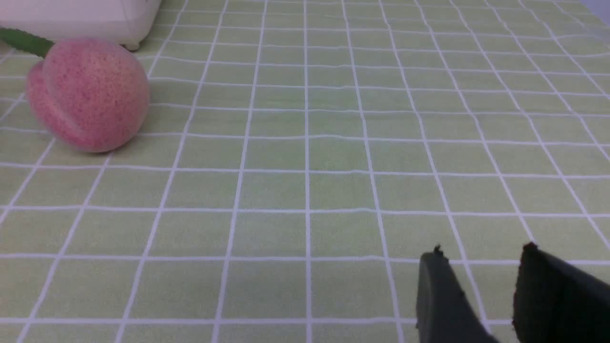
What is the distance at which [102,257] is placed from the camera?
0.252 m

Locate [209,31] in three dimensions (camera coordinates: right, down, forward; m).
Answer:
(-0.113, -0.159, 0.467)

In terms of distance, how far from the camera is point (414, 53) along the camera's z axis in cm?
44.7

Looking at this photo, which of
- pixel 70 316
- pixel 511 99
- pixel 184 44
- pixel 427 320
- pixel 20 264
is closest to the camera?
pixel 427 320

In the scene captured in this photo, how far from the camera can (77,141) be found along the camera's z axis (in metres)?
0.288

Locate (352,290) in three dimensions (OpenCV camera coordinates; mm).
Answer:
(21, 62, 241)

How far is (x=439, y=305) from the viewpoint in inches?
3.42

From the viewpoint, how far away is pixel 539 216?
0.937 ft

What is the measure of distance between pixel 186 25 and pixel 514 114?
34.9cm

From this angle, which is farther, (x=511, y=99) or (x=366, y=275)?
(x=511, y=99)

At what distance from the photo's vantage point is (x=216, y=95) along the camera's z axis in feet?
1.241

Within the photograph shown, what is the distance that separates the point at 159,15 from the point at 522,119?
396 mm

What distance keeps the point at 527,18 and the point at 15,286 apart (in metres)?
0.566

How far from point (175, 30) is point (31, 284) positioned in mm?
316

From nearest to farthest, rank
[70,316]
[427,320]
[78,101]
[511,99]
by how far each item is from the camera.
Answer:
[427,320] → [70,316] → [78,101] → [511,99]

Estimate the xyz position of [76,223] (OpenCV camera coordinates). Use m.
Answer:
(-0.148, 0.027, 0.270)

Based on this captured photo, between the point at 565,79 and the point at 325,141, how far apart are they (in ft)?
0.836

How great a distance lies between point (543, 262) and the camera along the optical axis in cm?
9.9

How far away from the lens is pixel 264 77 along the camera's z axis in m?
0.403

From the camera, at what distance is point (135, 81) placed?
0.300 metres

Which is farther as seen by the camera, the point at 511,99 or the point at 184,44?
the point at 184,44

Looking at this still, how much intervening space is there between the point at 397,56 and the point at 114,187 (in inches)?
11.60

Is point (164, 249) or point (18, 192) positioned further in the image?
point (18, 192)
